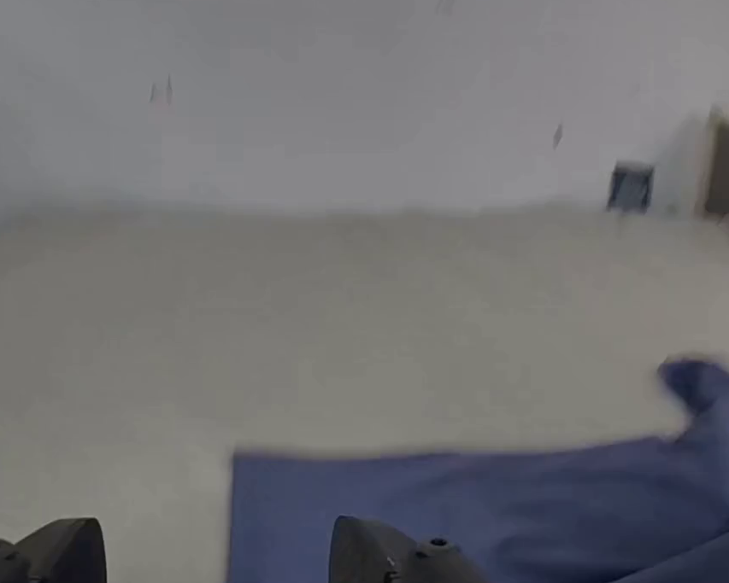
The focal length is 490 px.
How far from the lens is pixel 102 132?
0.92m

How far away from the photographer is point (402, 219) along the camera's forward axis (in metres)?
1.03

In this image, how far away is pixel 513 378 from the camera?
507 millimetres

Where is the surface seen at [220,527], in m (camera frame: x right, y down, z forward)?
(-0.092, 0.166, 0.300)

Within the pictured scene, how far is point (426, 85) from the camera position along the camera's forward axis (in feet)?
3.54

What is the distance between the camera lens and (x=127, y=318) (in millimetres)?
531

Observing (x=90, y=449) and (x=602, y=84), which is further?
(x=602, y=84)

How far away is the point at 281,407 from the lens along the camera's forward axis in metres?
0.43

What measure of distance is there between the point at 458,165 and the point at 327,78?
379mm

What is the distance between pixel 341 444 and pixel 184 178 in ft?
2.70

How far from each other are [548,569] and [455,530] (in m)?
0.07

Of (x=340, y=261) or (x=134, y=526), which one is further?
(x=340, y=261)

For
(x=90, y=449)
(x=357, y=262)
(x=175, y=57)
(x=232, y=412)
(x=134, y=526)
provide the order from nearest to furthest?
(x=134, y=526), (x=90, y=449), (x=232, y=412), (x=357, y=262), (x=175, y=57)

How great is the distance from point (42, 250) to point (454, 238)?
2.486ft

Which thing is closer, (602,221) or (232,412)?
(232,412)

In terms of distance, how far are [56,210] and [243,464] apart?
2.946 feet

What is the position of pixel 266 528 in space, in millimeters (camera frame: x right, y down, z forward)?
(-60, 165, 305)

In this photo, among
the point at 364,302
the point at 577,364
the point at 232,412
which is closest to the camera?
the point at 232,412

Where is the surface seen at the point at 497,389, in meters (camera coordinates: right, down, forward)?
(0.140, 0.097, 0.489)

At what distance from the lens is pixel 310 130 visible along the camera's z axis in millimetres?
1051

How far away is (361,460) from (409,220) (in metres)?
0.72

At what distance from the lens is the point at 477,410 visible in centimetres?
45.5

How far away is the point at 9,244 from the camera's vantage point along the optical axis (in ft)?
2.37
